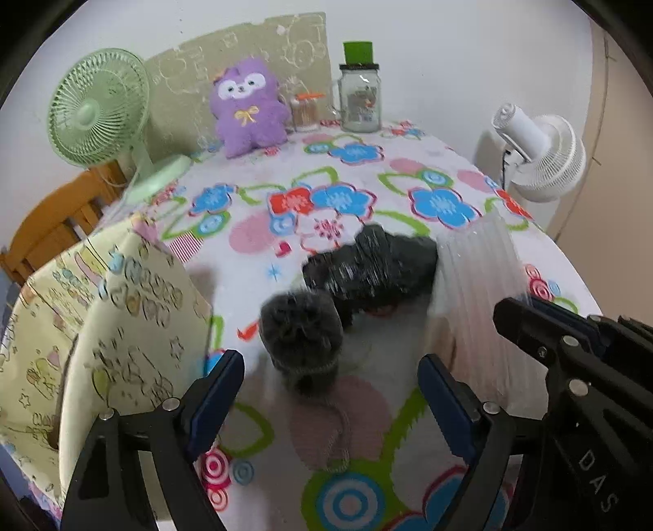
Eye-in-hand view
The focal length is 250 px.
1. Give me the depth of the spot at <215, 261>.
About 0.219 meters.
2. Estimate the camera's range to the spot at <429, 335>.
About 0.140 meters.
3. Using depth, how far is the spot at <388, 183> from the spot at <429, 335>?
About 0.203 meters.
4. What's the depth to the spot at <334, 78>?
About 0.416 meters.
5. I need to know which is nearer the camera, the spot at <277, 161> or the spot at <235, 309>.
The spot at <235, 309>.
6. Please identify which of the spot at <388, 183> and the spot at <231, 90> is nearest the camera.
The spot at <388, 183>.
